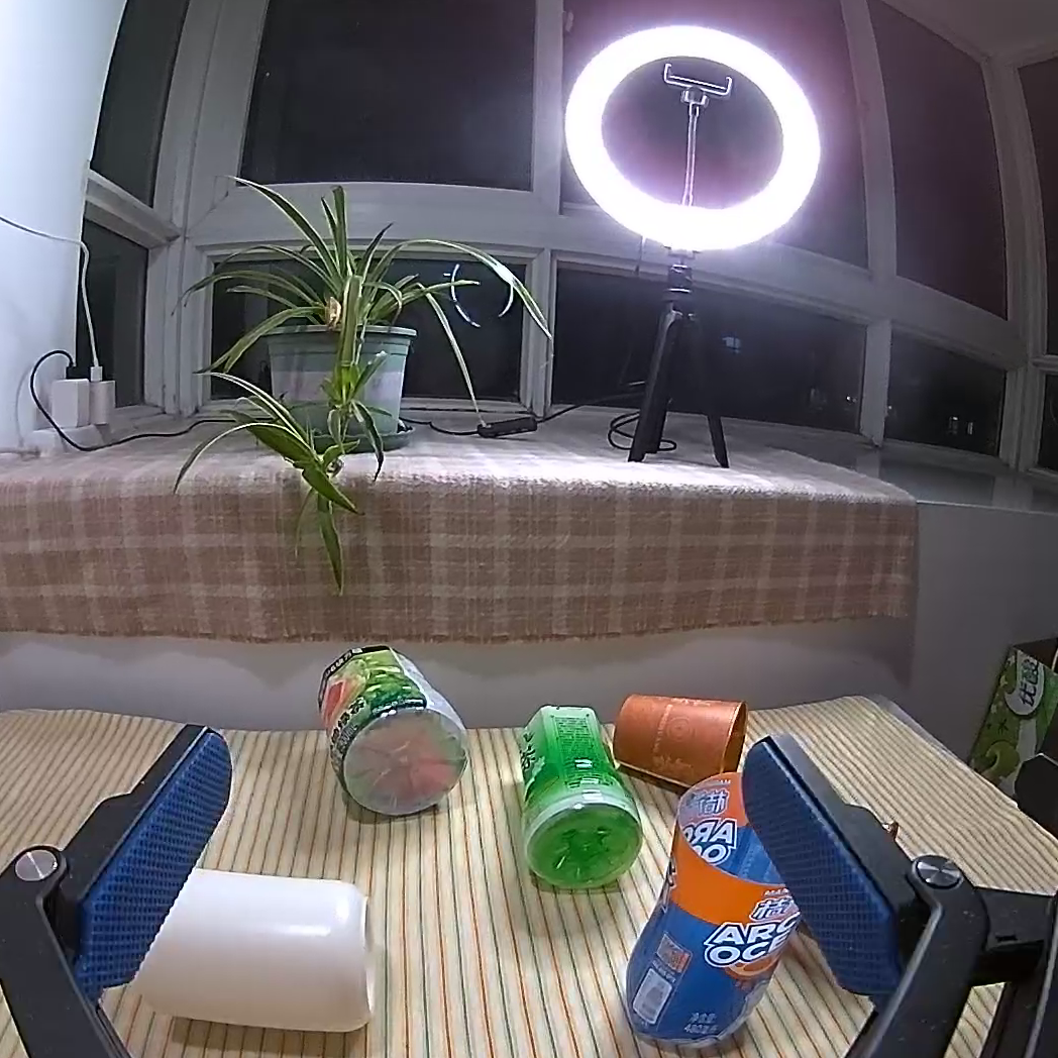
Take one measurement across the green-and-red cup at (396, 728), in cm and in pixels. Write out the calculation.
True size ≈ 7.8 cm
Opposite edges: (328, 744), (457, 715)
Apparent size = √((457 - 328)² + (744 - 715)²) = 132 px
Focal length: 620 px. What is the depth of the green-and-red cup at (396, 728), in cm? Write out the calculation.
Depth = focal length × true size / apparent size = 620 × 7.8 / 132 = 36.6 cm
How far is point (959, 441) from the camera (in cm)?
138.5
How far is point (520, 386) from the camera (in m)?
1.221
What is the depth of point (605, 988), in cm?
24.5
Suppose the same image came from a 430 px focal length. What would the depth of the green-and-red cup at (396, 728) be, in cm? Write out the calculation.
Depth = focal length × true size / apparent size = 430 × 7.8 / 132 = 25.4 cm
